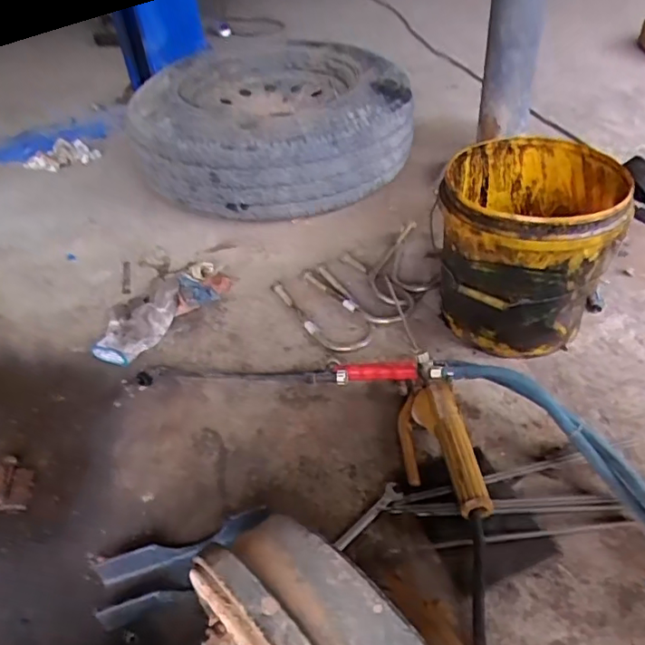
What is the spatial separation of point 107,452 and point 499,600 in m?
0.546

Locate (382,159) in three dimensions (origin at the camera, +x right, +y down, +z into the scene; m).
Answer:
(0.128, -0.345, 1.186)

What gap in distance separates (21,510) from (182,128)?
764 mm

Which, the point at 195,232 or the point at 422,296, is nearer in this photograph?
the point at 422,296

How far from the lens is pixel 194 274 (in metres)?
1.060

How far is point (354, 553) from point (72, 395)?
509mm

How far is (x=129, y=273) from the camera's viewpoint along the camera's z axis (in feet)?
3.673

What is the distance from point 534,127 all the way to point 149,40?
3.610 ft

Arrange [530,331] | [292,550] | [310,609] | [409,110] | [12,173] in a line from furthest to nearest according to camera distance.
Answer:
[12,173], [409,110], [530,331], [292,550], [310,609]

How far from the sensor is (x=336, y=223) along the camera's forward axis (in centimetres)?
122.8

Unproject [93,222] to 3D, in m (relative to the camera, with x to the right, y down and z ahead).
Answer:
(-0.506, -0.221, 1.235)

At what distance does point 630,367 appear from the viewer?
0.842m

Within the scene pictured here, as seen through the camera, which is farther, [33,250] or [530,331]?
[33,250]

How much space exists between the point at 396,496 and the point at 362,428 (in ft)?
0.393

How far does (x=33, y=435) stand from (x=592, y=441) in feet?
2.534

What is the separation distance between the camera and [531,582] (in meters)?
0.618

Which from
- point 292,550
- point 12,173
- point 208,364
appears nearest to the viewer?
point 292,550

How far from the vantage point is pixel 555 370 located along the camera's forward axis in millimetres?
851

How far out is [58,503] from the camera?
0.738 m

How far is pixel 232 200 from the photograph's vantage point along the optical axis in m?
1.155

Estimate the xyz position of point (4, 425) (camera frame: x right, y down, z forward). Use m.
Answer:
(-0.473, 0.153, 0.831)

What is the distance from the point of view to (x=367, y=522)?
2.247 feet

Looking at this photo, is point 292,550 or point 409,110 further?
point 409,110
